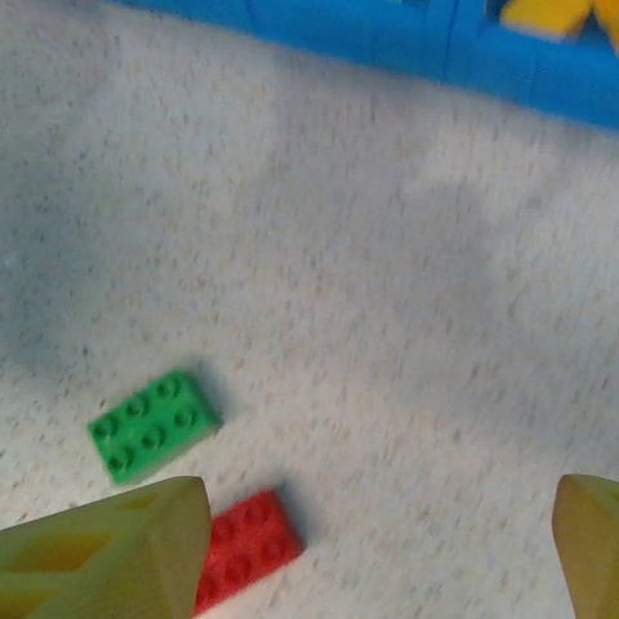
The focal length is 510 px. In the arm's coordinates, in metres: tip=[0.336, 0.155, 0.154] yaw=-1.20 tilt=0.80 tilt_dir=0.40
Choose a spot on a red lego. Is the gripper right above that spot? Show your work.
Red lego: pixel (245, 546)
Going straight down, the gripper lands at: (390, 496)
Error right in the picture ≈ -0.060 m
Error up in the picture ≈ -0.019 m
Picture right, in the arm's axes = (cos(yaw), sin(yaw)) = (cos(-1.20), sin(-1.20)) = (0.362, -0.932)
Picture up, in the arm's axes = (-sin(yaw), cos(yaw)) = (0.932, 0.362)
Move = error right × picture right + error up × picture up = -0.060 × (0.362, -0.932) + (-0.019) × (0.932, 0.362) = (-0.039, 0.049) m
Target = tip + move = (0.336, 0.155) + (-0.039, 0.049) = (0.297, 0.204) m
Length of the move = √((-0.039)² + 0.049²) = 0.063 m
Lined up (within 0.02 m)? 0.063 ≥ 0.02, so no
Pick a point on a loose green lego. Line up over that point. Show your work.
Loose green lego: pixel (154, 423)
Going straight down, the gripper lands at: (390, 496)
Error right in the picture ≈ -0.104 m
Error up in the picture ≈ 0.031 m
Picture right, in the arm's axes = (cos(yaw), sin(yaw)) = (cos(-1.20), sin(-1.20)) = (0.362, -0.932)
Picture up, in the arm's axes = (-sin(yaw), cos(yaw)) = (0.932, 0.362)
Move = error right × picture right + error up × picture up = -0.104 × (0.362, -0.932) + 0.031 × (0.932, 0.362) = (-0.009, 0.108) m
Target = tip + move = (0.336, 0.155) + (-0.009, 0.108) = (0.327, 0.263) m
Length of the move = √((-0.009)² + 0.108²) = 0.108 m
Lined up to begin with (within 0.02 m)? 0.108 ≥ 0.02, so no
